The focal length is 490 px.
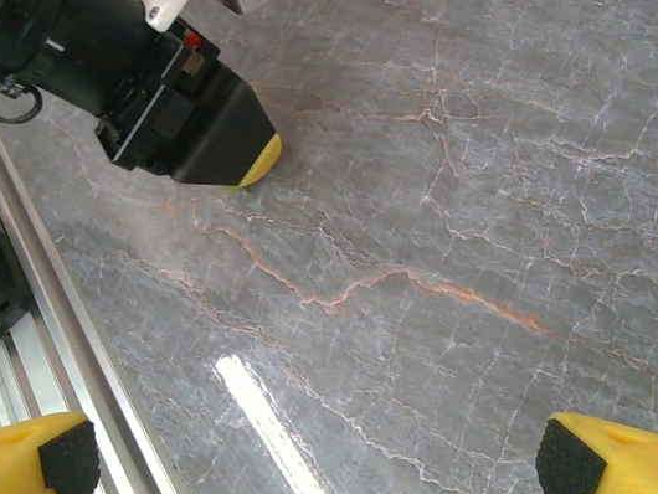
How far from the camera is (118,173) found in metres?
0.358

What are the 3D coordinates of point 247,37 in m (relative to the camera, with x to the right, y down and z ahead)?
(-0.060, -0.153, 0.353)

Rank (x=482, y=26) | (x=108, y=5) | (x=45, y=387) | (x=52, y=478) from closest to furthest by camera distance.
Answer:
(x=52, y=478) < (x=108, y=5) < (x=482, y=26) < (x=45, y=387)

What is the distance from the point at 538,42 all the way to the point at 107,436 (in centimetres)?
33.9

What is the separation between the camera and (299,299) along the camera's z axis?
0.272m

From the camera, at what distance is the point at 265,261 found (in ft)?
0.946

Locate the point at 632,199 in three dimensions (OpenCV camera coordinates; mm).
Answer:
(141, -22, 229)

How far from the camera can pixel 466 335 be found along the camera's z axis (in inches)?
9.26

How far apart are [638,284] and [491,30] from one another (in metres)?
0.163

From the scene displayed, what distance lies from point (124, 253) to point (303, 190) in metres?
0.136

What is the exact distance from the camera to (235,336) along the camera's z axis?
0.916 feet

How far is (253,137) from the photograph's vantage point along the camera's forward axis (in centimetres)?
25.8

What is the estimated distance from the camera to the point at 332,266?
0.892ft

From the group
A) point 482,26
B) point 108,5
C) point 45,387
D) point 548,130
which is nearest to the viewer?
point 108,5

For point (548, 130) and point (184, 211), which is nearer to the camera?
point (548, 130)

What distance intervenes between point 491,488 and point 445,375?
0.169 ft

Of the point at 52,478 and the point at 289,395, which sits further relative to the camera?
the point at 289,395

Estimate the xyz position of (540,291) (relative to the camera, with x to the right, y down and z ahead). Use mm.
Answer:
(99, 21, 230)

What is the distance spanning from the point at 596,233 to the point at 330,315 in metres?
0.136

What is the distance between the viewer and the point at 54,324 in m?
0.333

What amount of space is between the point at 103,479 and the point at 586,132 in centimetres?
33.0

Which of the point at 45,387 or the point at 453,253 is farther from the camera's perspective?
the point at 45,387

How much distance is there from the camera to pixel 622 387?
0.677ft
